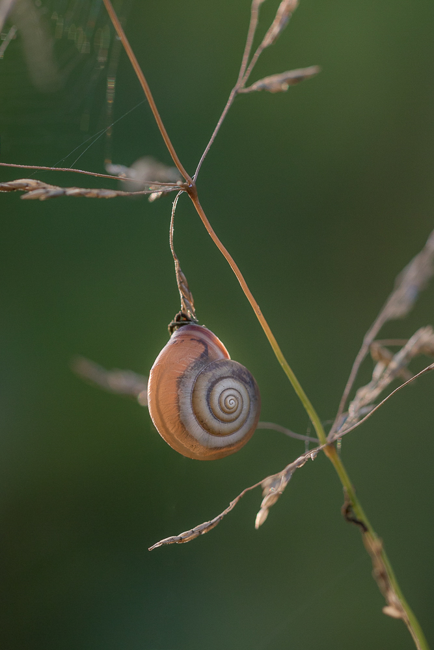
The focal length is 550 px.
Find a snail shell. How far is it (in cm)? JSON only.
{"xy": [202, 396], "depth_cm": 5.6}
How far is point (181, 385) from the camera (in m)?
0.055
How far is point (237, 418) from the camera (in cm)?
5.5
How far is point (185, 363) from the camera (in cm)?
5.5
